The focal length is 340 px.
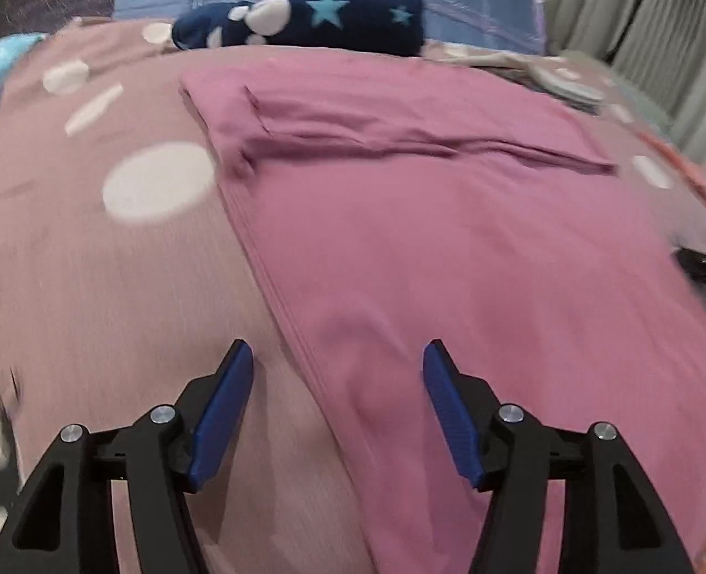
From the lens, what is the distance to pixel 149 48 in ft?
1.166

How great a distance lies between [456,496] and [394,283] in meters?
0.088

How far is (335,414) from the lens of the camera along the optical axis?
107 millimetres

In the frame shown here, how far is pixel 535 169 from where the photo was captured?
238 mm

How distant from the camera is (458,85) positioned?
32.2cm

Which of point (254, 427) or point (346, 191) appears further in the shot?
point (346, 191)

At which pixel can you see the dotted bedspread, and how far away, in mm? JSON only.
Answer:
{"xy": [67, 289], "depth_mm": 114}

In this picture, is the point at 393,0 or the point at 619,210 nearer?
the point at 619,210

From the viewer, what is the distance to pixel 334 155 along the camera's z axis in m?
0.191

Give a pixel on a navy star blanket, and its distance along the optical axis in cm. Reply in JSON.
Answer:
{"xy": [311, 21], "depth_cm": 32.8}

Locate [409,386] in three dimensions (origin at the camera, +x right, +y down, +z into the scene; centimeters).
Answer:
(2.0, 3.6, 11.8)

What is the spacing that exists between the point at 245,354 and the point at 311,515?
0.057 metres

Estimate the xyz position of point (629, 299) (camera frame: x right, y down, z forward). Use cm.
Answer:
(17.9, 1.2, 16.7)

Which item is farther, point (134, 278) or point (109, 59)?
point (109, 59)

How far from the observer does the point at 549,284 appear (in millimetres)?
158

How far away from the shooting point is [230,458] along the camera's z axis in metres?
0.095

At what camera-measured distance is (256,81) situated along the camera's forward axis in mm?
241

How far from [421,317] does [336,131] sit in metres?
0.137

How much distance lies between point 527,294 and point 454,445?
97mm
